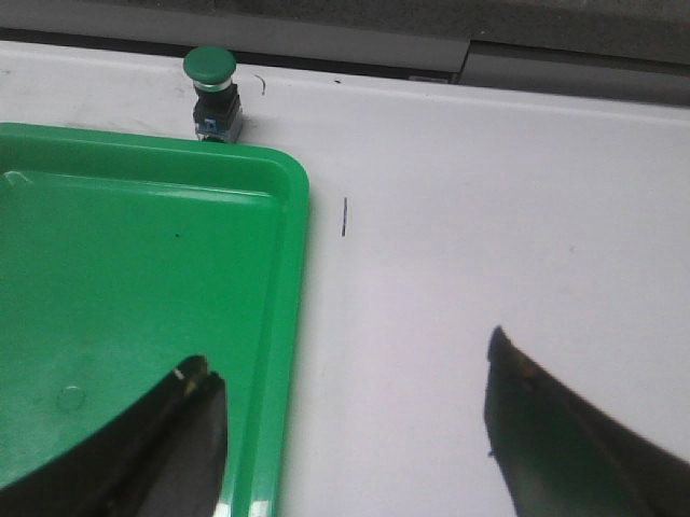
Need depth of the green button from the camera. around 0.387 m
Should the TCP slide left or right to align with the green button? left
